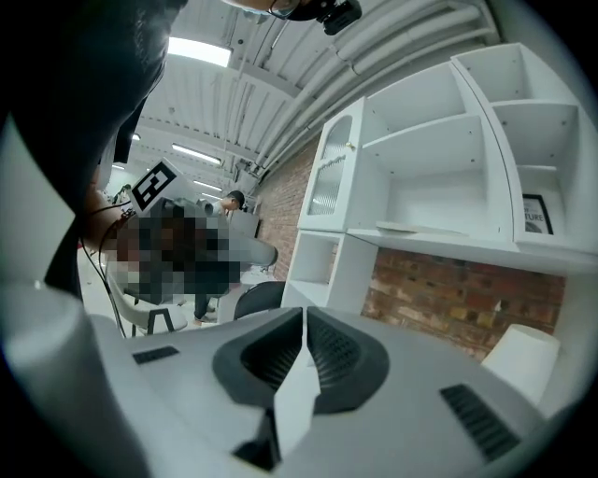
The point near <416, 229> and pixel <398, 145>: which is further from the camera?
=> pixel <398, 145>
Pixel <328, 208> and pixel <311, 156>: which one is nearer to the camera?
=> pixel <328, 208>
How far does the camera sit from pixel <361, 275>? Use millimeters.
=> 503 mm
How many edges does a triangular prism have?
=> A triangular prism has nine edges.
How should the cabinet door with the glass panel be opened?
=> Pull its small knob gently.
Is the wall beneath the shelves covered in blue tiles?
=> No, the wall beneath the shelves is made of reddish-brown brick.
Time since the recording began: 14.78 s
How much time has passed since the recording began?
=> 14.78 s
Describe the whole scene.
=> A fisheye view shows a gripper in front of a white shelving unit with mostly empty compartments, set against a brick wall. On the left are part of a person in dark clothing, a black-and-white square marker and some chairs, with another person further back. Pipes and bright strip lights run along the ceiling.
